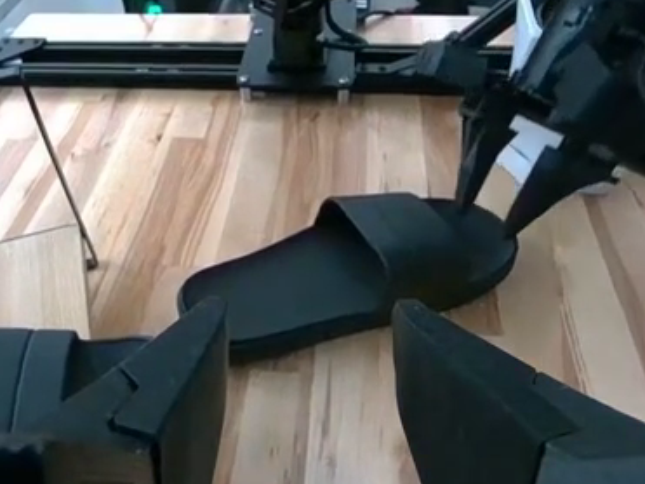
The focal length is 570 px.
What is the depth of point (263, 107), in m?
0.621
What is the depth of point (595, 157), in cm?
34.6
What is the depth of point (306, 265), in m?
0.421
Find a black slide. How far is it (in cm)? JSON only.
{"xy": [390, 248], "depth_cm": 37.8}
